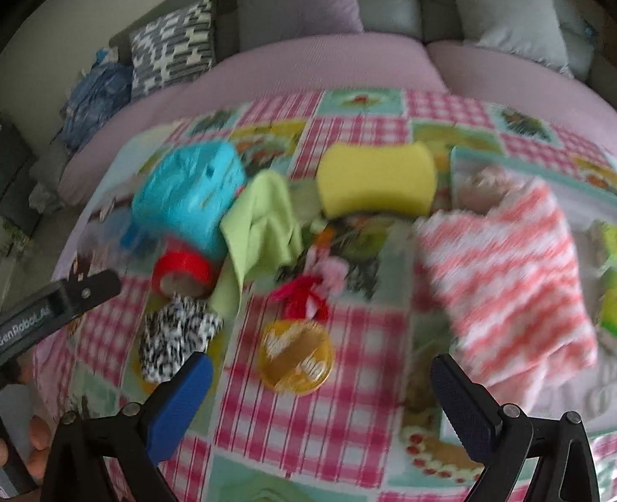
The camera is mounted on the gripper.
Input: What is the true 3D distance from the surface at <269, 152> to the surface at <247, 81> in cm?
Output: 34.2
Input: What depth does the camera see the surface at <220, 199> at in cm?
Output: 17.8
Input: How far is the surface at <474, 277> from where the picture was taken in cm?
Output: 12.6
Input: Let me know the depth of the surface at <275, 321>. Give it in cm.
Output: 18.6
Input: I need the depth offset of the surface at <155, 154> relative to the surface at <135, 190>, please. Give it in cm.
Output: 16.3
Input: Depth comparison between the surface at <247, 81> and the surface at <269, 152>: which is farther?
Output: surface at <247, 81>
